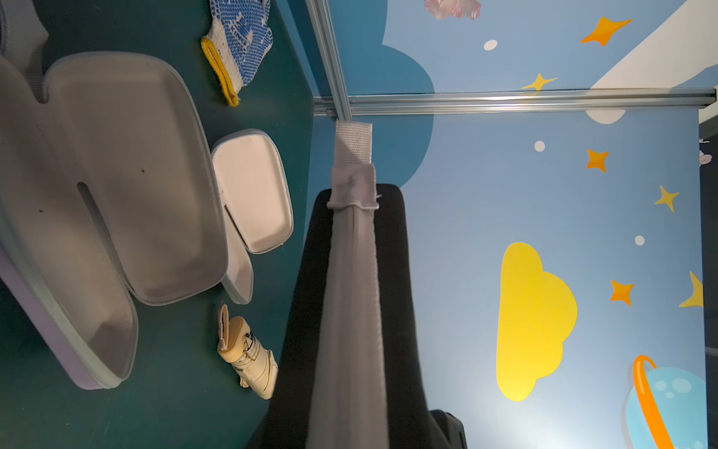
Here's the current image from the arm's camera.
Question: Along the viewing direction, how far away is the open lavender sleeve @ (93, 189)?
1: 0.067 metres 2: 0.193 metres 3: 0.113 metres 4: 0.039 metres
Answer: 2

Question: The cream-beige umbrella @ (248, 356) — depth?
1: 0.371 metres 2: 0.186 metres
Answer: 1

Question: Could you work out the distance between pixel (626, 65) and the open lavender sleeve @ (93, 189)?
1: 0.903 metres 2: 1.479 metres
Answer: 1

Question: Say which is more distant from the camera: pixel (26, 180) or pixel (578, 338).
1: pixel (578, 338) 2: pixel (26, 180)
Answer: 1

